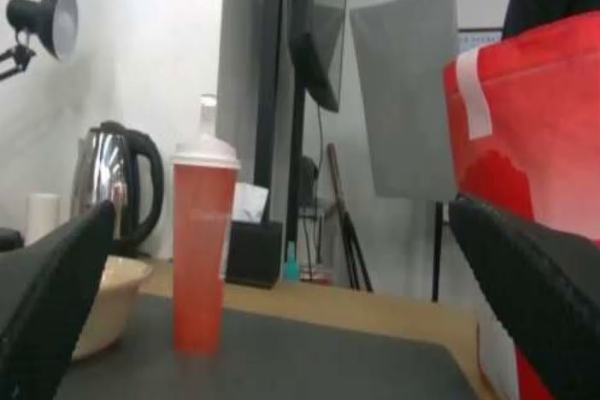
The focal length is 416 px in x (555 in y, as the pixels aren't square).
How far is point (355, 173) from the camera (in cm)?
309.3
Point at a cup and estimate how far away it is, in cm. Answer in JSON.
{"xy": [203, 251], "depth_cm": 48.5}
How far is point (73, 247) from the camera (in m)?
0.10
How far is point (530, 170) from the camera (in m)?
0.34
